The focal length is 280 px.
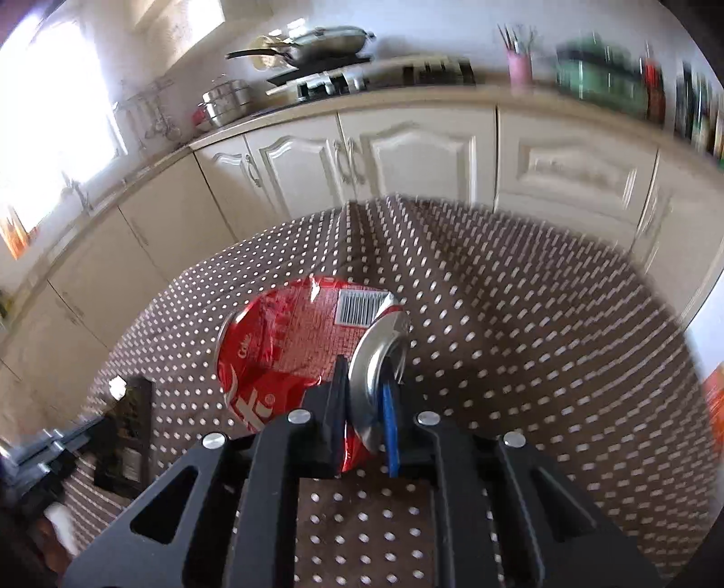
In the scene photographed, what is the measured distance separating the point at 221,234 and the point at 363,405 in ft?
4.70

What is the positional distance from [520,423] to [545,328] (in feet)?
0.22

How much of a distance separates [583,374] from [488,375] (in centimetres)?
6.4

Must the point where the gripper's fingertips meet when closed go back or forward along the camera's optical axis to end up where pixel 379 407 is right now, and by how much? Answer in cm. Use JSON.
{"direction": "back", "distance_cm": 3.2}

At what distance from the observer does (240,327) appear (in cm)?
14.0

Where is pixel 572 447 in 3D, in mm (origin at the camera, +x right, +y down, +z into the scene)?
(110, 79, 97)

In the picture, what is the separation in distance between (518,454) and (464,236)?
19.6cm

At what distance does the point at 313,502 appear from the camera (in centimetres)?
11.2

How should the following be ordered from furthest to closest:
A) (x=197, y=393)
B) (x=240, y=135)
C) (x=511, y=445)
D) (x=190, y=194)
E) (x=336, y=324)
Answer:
(x=190, y=194), (x=240, y=135), (x=197, y=393), (x=336, y=324), (x=511, y=445)

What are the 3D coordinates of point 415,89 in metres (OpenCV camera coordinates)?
(0.128, -0.479, 0.509)

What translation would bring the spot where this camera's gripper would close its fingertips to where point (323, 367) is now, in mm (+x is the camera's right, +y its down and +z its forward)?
(-20, -1, 6)

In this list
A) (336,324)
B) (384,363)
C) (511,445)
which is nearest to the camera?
(511,445)

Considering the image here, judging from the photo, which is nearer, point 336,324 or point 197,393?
point 336,324

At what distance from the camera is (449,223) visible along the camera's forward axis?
0.789ft

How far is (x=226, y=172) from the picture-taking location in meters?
1.02

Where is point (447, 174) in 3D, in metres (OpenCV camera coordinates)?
(0.220, -0.307, 0.638)

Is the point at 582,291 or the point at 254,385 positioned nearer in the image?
the point at 254,385

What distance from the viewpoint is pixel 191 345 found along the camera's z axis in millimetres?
207

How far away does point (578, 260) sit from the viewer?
0.18 m

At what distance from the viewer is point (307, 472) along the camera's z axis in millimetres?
65

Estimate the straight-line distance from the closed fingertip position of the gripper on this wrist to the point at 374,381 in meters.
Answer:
0.03

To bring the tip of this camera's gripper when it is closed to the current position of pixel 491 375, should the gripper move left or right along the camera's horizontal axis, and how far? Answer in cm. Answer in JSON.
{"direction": "right", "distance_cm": 7.2}

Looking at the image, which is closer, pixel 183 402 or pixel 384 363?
pixel 384 363

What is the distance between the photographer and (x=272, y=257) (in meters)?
0.27

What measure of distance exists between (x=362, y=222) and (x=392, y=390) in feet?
0.67

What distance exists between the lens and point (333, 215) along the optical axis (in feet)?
0.97

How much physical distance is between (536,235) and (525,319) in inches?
3.88
